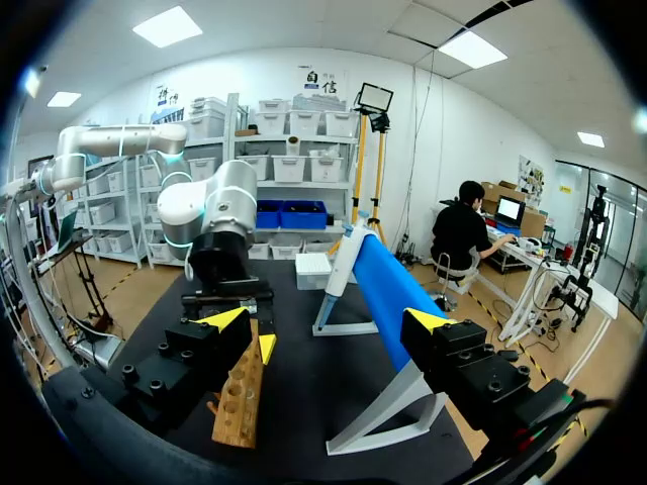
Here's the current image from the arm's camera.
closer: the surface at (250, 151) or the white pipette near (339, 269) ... the white pipette near (339, 269)
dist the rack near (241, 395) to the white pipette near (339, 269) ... 24.7cm
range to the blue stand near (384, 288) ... 22.6cm
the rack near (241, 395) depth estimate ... 21.4cm
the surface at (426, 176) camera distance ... 247.6cm
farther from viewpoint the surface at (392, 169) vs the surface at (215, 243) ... the surface at (392, 169)
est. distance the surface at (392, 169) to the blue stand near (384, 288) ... 243.8cm
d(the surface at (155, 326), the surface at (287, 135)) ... 168.1cm
